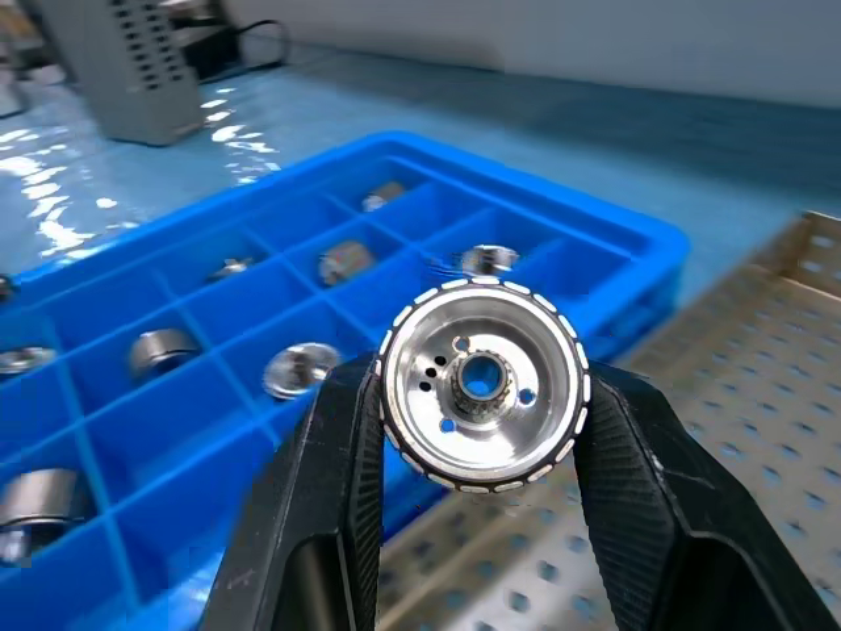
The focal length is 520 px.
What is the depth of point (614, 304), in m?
0.192
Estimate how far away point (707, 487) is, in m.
0.063
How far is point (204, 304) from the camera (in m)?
0.260
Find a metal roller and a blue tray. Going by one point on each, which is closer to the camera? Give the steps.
Metal roller: at (482, 364), depth ≈ 9.2 cm
Blue tray: at (171, 450), depth ≈ 22.4 cm
Depths: 9.2 < 22.4
Closer to the camera: metal roller
